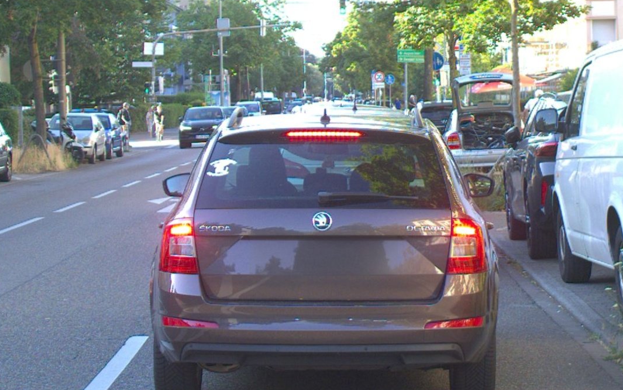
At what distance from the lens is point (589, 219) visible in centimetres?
1561

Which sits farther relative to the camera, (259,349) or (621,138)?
(621,138)

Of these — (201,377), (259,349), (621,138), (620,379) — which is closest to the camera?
(259,349)

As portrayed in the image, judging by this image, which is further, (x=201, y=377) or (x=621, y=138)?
(x=621, y=138)

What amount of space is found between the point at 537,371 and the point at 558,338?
1664 millimetres

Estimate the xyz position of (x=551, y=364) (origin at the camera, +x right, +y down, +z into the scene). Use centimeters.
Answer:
(144, 101, 1199)

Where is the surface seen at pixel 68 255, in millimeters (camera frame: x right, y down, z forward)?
(-2439, 603, 20174)

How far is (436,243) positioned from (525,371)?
105 inches

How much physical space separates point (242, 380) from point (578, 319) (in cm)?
576

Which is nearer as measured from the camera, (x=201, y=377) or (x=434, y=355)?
(x=434, y=355)

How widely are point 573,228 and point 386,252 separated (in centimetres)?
799

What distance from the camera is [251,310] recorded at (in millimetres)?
9216

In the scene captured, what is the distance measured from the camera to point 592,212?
15350 mm

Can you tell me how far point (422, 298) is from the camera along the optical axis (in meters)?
9.21

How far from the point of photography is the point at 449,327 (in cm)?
920

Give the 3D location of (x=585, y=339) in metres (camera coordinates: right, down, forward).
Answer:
(1.83, 0.96, 13.38)

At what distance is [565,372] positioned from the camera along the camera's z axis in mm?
11657

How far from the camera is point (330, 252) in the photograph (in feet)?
30.1

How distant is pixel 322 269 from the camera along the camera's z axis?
9.08 m

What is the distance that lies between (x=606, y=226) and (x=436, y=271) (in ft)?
19.1

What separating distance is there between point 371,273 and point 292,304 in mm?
385

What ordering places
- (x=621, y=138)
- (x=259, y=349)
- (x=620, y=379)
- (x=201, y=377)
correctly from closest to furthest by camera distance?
(x=259, y=349)
(x=201, y=377)
(x=620, y=379)
(x=621, y=138)

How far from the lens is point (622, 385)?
11.2m
